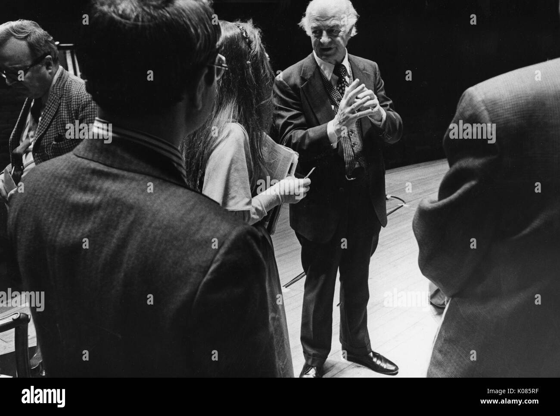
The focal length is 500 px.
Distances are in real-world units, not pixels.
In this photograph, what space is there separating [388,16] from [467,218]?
1989mm

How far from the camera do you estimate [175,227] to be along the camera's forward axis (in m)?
0.81

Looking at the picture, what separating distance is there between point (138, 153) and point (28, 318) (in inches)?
46.2

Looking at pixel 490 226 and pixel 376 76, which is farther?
pixel 376 76

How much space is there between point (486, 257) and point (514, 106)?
1.29 feet

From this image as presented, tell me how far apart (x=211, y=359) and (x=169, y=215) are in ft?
0.84

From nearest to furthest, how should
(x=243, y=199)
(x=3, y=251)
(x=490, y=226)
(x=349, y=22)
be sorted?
1. (x=490, y=226)
2. (x=243, y=199)
3. (x=349, y=22)
4. (x=3, y=251)

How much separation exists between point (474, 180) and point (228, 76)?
954mm

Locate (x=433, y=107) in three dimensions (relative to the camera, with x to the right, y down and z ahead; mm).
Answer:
(1058, -692, 3438)

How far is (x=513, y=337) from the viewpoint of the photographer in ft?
4.25

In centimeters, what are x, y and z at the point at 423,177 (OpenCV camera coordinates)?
(113, -24, 390)

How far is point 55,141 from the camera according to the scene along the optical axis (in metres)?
2.10

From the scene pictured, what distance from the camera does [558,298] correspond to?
1261 mm

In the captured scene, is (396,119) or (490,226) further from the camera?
(396,119)

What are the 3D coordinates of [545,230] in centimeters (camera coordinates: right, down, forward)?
(62, 5, 116)

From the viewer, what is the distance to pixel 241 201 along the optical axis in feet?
5.25

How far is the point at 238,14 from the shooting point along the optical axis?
11.9 ft

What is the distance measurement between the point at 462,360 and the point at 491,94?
2.34 feet

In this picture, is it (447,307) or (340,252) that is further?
(340,252)

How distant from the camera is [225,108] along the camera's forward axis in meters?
1.73

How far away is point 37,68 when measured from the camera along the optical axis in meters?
2.12

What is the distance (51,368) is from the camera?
1015 millimetres

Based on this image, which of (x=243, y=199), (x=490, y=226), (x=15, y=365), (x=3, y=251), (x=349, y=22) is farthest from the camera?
(x=3, y=251)
